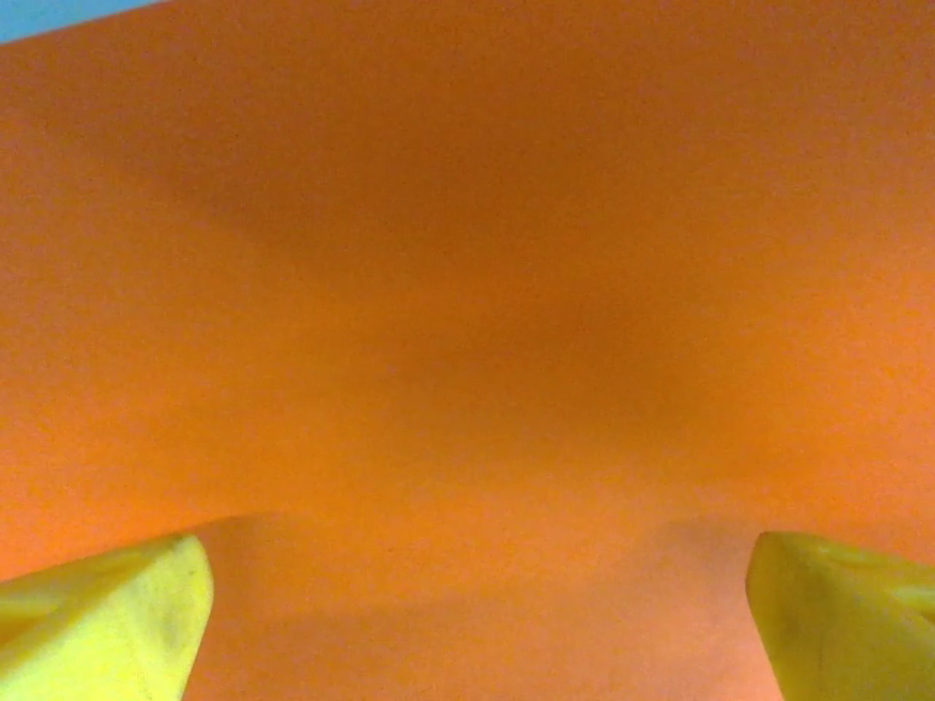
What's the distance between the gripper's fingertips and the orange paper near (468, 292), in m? About 0.044 m from the orange paper near (468, 292).
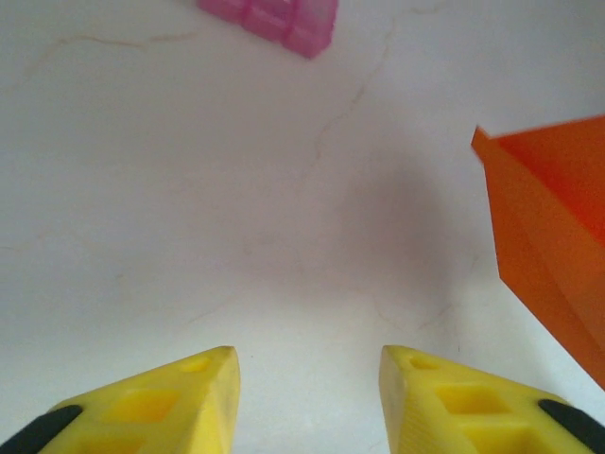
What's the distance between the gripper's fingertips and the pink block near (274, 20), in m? About 0.217 m from the pink block near (274, 20).
